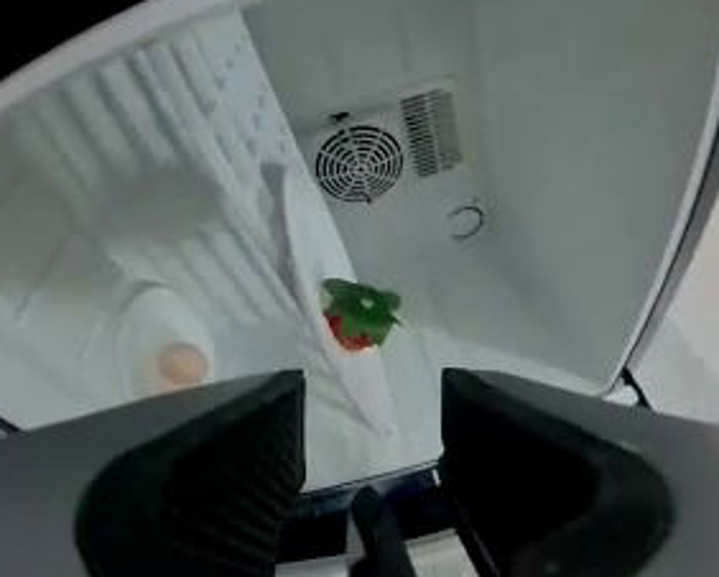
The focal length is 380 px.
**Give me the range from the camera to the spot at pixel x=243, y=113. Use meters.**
0.165 meters

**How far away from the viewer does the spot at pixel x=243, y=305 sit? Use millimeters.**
453 millimeters

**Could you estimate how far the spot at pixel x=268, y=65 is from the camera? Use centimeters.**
25.2 centimeters

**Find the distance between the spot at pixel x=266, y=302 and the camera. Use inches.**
17.9 inches

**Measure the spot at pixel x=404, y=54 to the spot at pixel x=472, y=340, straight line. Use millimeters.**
277 millimeters

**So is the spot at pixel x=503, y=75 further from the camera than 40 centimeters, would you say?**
no

